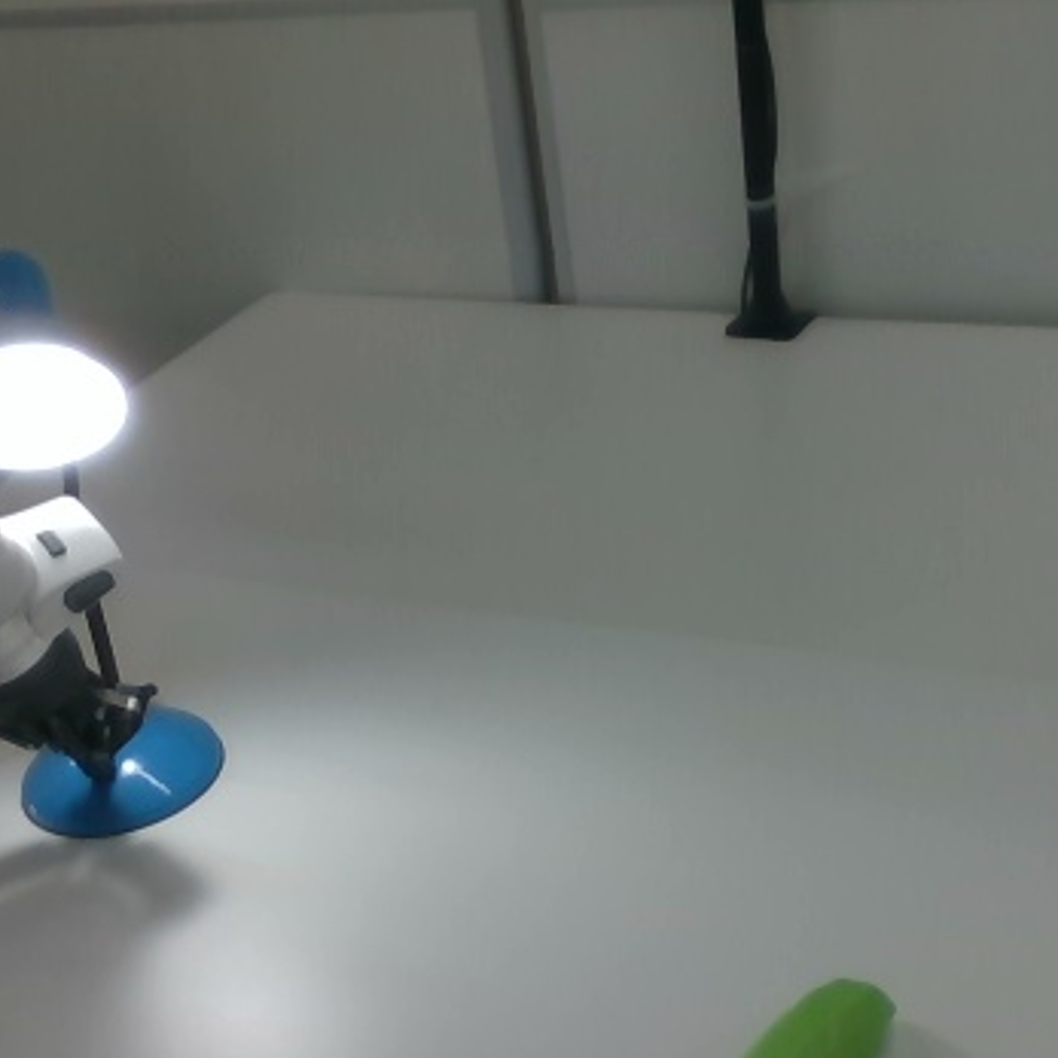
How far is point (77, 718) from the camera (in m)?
1.171
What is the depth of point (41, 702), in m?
1.118
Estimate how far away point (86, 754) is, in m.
1.218
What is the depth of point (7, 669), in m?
1.069
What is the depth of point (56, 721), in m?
1.160
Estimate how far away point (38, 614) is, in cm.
106.1
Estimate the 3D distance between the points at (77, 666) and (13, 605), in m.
0.096
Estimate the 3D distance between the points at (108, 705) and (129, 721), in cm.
1.7
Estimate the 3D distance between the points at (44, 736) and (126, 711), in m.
0.065
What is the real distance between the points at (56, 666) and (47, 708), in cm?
3.1
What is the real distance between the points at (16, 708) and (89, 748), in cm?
10.2
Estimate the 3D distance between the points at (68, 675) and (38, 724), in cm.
7.0
